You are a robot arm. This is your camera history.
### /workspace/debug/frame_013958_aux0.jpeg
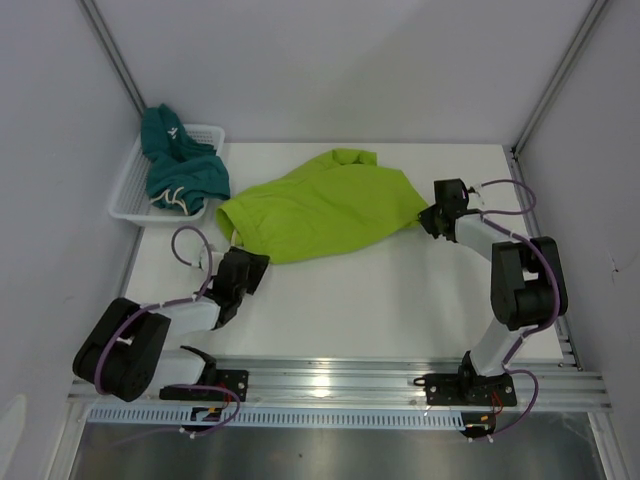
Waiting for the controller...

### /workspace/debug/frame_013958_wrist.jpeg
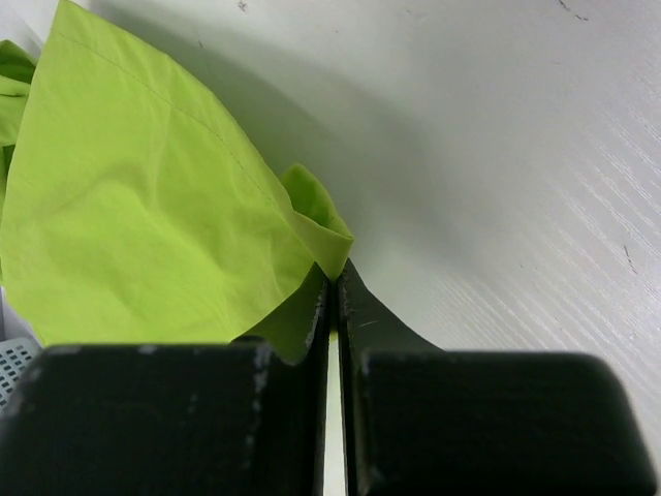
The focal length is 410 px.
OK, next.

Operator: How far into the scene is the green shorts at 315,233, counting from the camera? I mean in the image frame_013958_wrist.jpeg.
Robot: 0.165 metres
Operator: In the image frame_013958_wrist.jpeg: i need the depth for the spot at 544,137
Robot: 0.151 metres
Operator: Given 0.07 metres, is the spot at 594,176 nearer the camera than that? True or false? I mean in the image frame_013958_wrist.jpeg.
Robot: False
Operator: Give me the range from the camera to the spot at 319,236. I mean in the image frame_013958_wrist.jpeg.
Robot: 0.164 metres
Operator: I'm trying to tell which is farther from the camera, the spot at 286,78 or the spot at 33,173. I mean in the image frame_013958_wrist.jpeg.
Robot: The spot at 33,173
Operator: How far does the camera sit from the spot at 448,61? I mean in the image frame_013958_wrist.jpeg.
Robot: 0.160 metres
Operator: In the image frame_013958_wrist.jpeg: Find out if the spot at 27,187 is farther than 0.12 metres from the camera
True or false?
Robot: True
